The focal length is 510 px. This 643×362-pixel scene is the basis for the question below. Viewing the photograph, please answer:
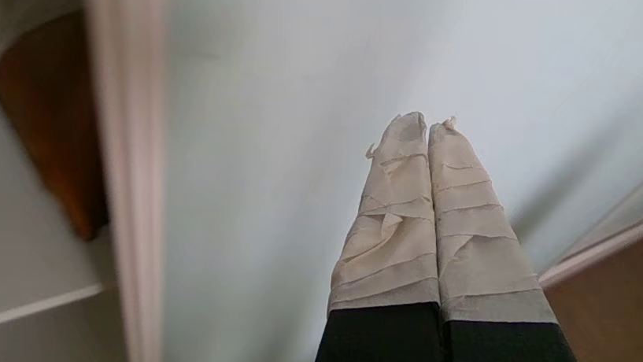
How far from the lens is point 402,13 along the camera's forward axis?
0.799 ft

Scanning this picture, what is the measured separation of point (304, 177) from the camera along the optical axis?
31.2 cm

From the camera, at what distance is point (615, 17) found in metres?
0.346

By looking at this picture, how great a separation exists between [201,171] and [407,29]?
12.7cm

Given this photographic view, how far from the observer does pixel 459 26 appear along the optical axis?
0.271m

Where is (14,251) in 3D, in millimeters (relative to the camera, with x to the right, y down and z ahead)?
(-278, 64, 497)

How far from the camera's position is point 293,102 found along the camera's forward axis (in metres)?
0.256

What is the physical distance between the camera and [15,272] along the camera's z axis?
48.6 centimetres

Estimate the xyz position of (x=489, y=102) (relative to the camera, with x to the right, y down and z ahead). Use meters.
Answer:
(0.119, -0.055, 0.351)

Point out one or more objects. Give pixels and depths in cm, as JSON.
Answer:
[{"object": "cushion", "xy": [54, 117], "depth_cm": 48.0}]

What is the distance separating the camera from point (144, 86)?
21.0 cm

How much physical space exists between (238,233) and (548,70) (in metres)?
0.246

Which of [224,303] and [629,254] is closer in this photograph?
[224,303]

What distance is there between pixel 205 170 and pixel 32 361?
0.753m

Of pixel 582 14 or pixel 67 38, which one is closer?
pixel 582 14

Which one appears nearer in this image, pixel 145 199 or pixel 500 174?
pixel 145 199

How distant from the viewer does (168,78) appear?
0.212 m

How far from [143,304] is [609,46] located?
15.16 inches
